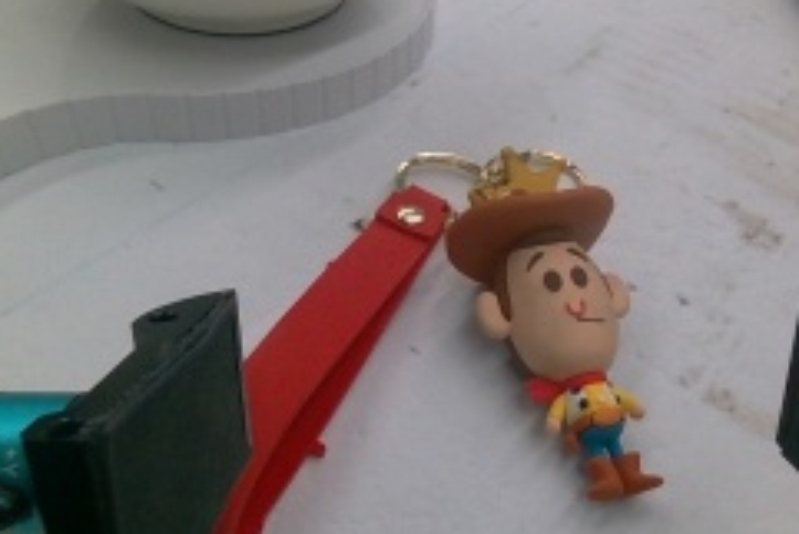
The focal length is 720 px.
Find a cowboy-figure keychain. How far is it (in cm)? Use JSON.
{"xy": [561, 326], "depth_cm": 15.2}
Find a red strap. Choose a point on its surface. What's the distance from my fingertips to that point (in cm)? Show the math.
Where the fingertips would meet: at (512, 372), depth: about 11.4 cm
Red strap: at (319, 366), depth: about 15.3 cm
Forward = object depth - fingertip depth = 15.3 - 11.4 = 3.9 cm
Right of the fingertips: about -3.8 cm
Down from the fingertips: about 0.1 cm
Straight-line distance = sqrt(forward^2 + right^2 + down^2) = sqrt(3.9^2 + (-3.8)^2 + 0.1^2) = 5.4 cm
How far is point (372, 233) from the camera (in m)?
0.18
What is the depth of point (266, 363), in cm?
15.2
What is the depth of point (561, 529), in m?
0.14
